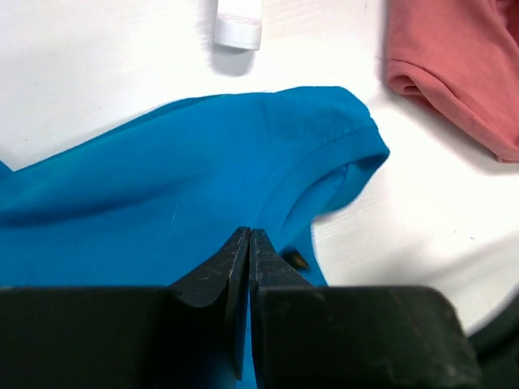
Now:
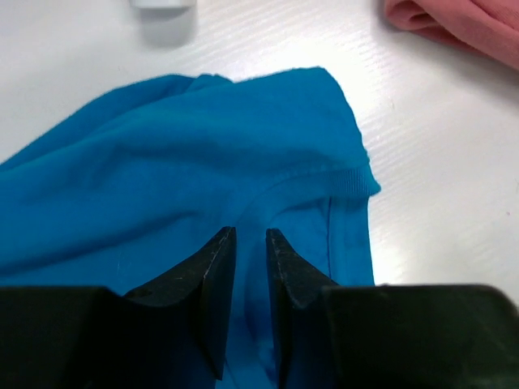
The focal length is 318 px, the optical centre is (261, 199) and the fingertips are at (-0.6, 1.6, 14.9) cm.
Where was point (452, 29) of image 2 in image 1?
[431, 99]
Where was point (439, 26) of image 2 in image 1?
[422, 95]
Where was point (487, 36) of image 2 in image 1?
[452, 109]
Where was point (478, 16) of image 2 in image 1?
[448, 95]
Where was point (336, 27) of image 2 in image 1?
[352, 82]
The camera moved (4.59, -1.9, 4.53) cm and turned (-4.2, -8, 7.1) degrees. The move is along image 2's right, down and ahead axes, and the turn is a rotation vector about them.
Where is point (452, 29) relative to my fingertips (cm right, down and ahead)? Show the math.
Same point in image 1: (431, 99)
Lens distortion: small
With the camera's turn undone = (431, 99) rotated by (4.2, 8, -7.1) degrees = (482, 36)
Shift in x = 482 - 452 = 30 px
Pixels from centre = 482 - 261 = 221 px
Depth = (focal length · move right - pixels from centre · move ahead) / shift = (318 · 4.59 - 221 · 4.53) / 30 = (1459.62 - 1001.13) / 30 = 458.49 / 30 = 15.3 cm
Right of the camera ≈ 9.3 cm
Down from the camera ≈ -8.3 cm
From the fingertips = (right, down, depth) - fingertips = (9.3, -8.3, 15.3) - (-0.6, 1.6, 14.9) = (9.9, -9.9, 0.4) cm
Between the fingers? no
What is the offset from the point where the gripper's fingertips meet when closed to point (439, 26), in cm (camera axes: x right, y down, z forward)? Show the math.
Same point in image 1: (422, 95)
Lens distortion: small
With the camera's turn undone = (422, 95) rotated by (4.2, 8, -7.1) degrees = (471, 34)
Shift in x = 471 - 439 = 32 px
Pixels from centre = 471 - 261 = 210 px
Depth = (focal length · move right - pixels from centre · move ahead) / shift = (318 · 4.59 - 210 · 4.53) / 32 = (1459.62 - 951.3) / 32 = 508.32 / 32 = 15.9 cm
Right of the camera ≈ 9.0 cm
Down from the camera ≈ -8.8 cm
From the fingertips = (right, down, depth) - fingertips = (9.0, -8.8, 15.9) - (-0.6, 1.6, 14.9) = (9.6, -10.4, 1.0) cm
Between the fingers? no
